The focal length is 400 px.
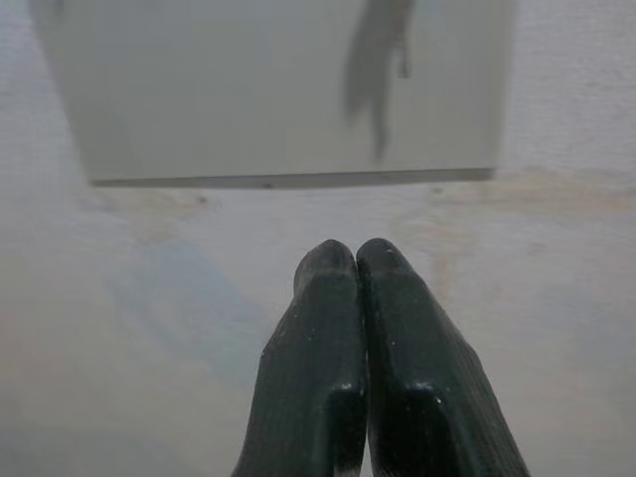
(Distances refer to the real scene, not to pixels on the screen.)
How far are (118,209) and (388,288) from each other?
33.3 cm

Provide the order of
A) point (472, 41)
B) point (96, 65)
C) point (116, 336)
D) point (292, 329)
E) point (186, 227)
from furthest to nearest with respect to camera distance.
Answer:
point (116, 336), point (186, 227), point (96, 65), point (472, 41), point (292, 329)

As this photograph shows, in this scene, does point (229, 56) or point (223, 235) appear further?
point (223, 235)

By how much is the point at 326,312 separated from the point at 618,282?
0.329m

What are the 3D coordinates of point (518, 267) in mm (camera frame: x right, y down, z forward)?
(156, 29, 311)

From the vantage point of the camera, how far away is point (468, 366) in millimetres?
62

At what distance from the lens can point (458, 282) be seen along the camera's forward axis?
32.4 centimetres

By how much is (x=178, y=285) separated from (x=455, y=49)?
0.297 metres

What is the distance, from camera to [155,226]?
0.352m

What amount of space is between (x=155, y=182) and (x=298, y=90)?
143 mm

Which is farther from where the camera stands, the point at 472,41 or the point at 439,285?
the point at 439,285

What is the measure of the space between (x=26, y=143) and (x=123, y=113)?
10.0 cm

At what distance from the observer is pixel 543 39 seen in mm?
242

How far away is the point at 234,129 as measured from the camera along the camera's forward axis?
29.8 cm

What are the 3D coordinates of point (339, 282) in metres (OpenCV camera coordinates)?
(0.004, 0.009, 0.074)

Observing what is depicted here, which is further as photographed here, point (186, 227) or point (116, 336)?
point (116, 336)

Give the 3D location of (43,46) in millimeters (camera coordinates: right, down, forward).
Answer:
(-198, -134, 298)

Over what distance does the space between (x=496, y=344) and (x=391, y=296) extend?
1.048 feet

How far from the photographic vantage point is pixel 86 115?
0.316 metres

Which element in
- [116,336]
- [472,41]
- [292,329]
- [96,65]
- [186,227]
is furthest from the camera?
[116,336]

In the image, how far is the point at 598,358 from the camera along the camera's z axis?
1.104 feet

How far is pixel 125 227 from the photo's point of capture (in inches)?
14.09

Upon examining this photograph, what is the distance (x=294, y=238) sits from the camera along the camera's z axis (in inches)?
13.07
